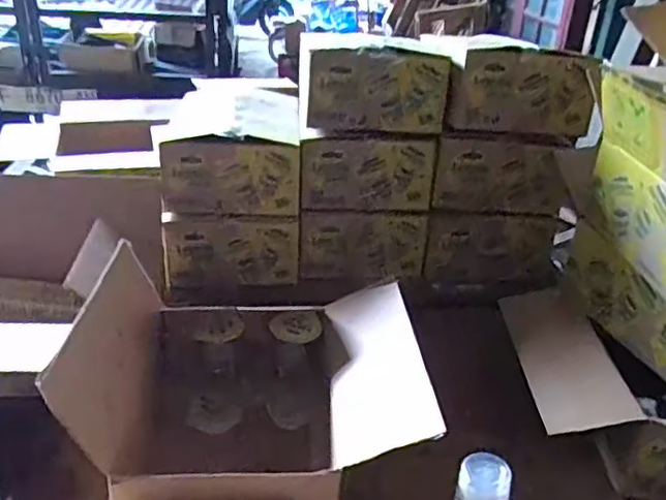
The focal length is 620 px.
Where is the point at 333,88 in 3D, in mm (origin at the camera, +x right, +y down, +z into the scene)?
(1, -272, 1049)

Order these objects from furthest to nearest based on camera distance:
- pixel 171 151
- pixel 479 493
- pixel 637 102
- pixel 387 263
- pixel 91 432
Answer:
pixel 387 263 > pixel 171 151 > pixel 637 102 > pixel 91 432 > pixel 479 493

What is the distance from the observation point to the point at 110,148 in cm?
142.5

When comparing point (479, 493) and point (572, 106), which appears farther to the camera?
point (572, 106)

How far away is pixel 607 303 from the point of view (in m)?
0.925

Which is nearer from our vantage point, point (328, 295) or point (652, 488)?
point (652, 488)

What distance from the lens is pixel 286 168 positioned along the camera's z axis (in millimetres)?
1074

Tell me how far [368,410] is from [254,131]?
549 millimetres

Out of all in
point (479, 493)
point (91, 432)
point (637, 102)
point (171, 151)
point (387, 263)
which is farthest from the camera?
point (387, 263)

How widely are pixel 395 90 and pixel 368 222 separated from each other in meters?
0.244

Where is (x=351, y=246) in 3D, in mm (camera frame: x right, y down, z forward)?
(34, -7, 1166)

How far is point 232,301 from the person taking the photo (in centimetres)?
115.4

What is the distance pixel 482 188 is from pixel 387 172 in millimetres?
175

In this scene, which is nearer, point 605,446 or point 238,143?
point 605,446

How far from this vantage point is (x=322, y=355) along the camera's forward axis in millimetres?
853

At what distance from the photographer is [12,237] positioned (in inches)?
42.77

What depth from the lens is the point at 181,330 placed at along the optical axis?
0.888m

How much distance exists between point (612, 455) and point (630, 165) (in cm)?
38.4

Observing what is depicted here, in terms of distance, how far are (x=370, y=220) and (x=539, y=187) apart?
1.001 ft

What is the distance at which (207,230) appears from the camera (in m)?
1.109

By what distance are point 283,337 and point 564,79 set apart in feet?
2.136

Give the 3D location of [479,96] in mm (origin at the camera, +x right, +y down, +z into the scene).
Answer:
(245, -257, 1044)

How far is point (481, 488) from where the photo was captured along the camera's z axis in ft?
1.640
